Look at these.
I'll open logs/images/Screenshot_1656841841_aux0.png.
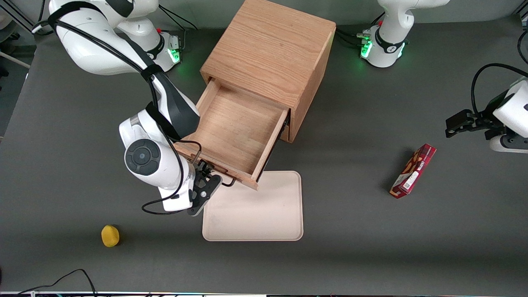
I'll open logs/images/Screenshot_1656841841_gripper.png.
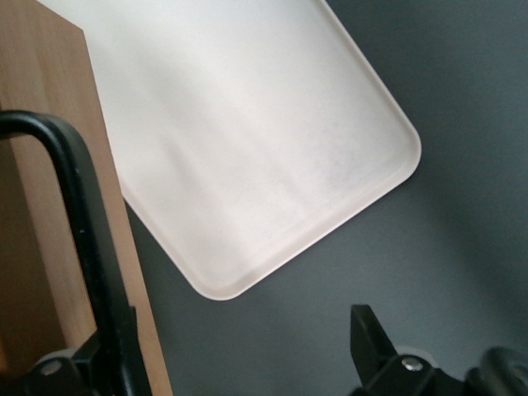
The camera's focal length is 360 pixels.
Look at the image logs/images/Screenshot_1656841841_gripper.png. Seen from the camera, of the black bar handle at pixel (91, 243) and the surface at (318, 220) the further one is the surface at (318, 220).
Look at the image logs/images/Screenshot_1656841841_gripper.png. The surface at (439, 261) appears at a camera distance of 36.6 cm.
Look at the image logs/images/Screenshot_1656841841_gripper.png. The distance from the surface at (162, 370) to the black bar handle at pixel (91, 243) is 13.8 cm.
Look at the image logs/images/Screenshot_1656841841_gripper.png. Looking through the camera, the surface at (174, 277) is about 38.6 cm away.
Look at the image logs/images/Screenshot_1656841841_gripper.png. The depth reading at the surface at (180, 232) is 37.3 cm.
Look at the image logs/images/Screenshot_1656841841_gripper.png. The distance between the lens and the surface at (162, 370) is 21.4 cm.
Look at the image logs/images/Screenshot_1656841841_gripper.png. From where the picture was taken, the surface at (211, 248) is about 37.5 cm away.
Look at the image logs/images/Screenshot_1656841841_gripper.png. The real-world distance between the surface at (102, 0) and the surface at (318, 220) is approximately 30.2 cm.
